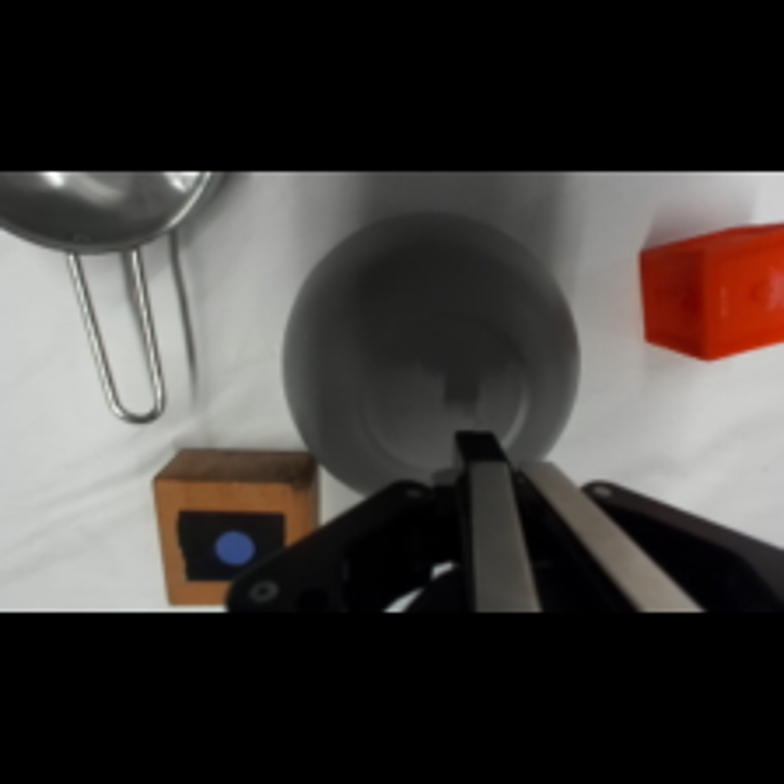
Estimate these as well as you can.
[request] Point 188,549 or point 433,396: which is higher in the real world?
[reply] point 433,396
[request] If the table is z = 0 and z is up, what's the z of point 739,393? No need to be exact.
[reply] 0 cm
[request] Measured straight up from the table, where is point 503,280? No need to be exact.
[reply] 5 cm
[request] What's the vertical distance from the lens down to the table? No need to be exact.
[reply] 26 cm
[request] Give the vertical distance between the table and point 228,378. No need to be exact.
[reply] 0 cm
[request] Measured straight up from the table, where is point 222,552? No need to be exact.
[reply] 4 cm
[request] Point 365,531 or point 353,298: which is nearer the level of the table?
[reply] point 353,298
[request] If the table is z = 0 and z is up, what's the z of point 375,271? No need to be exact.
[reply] 5 cm
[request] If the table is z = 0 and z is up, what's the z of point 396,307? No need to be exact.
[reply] 6 cm
